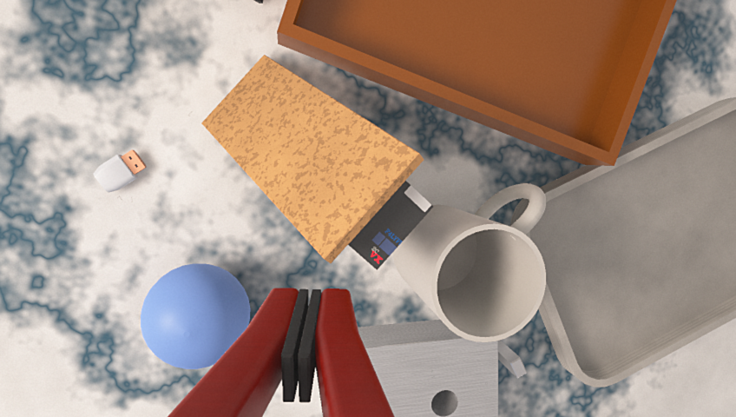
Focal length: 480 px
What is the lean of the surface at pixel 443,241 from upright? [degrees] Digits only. 1
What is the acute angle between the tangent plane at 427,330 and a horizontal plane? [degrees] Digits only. 90
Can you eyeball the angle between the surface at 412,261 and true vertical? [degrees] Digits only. 0
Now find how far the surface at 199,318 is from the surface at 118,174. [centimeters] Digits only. 11.4
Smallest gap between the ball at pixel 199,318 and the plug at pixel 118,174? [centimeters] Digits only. 6.6
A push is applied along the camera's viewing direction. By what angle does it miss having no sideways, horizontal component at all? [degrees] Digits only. 12
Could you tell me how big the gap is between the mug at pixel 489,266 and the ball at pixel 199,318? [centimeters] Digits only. 10.7
